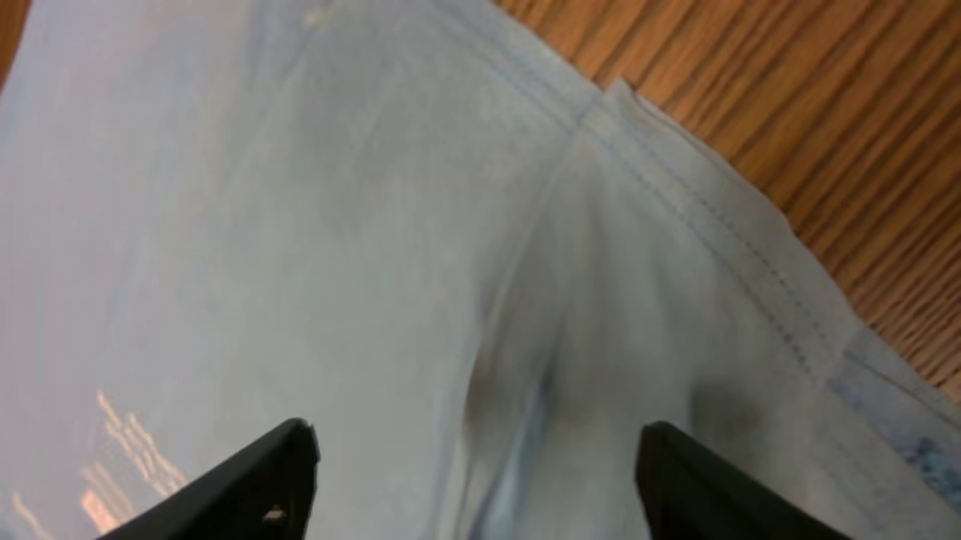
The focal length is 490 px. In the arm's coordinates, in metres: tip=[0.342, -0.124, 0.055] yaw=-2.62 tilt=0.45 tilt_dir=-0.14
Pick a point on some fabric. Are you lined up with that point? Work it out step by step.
Fabric: at (401, 242)
Going straight down, the gripper lands at: (549, 349)
Offset right in the image ~ -0.052 m
Offset up in the image ~ 0.031 m
Image right, in the arm's axes = (cos(yaw), sin(yaw)) = (cos(-2.62), sin(-2.62)) = (-0.867, -0.498)
Image up, in the arm's axes = (-sin(yaw), cos(yaw)) = (0.498, -0.867)
Move = offset right * image right + offset up * image up = -0.052 * (-0.867, -0.498) + 0.031 * (0.498, -0.867) = (0.061, -0.001) m
Target = tip + move = (0.342, -0.124) + (0.061, -0.001) = (0.403, -0.125) m
Length of the move = sqrt(0.061**2 + (-0.001)**2) = 0.061 m
Lined up (within 0.02 m)? 0.061 >= 0.02, so no
